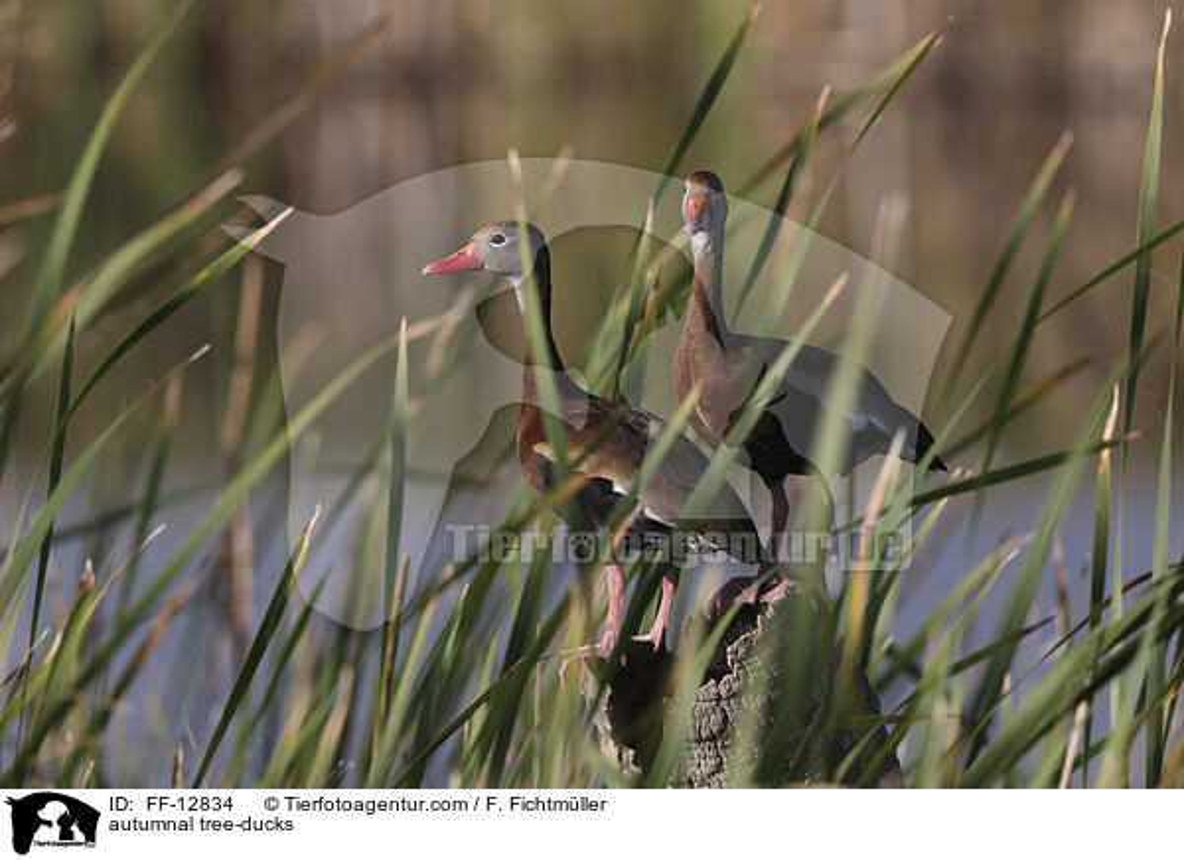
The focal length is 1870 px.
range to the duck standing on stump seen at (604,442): 5.1 feet
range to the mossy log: 5.5 feet
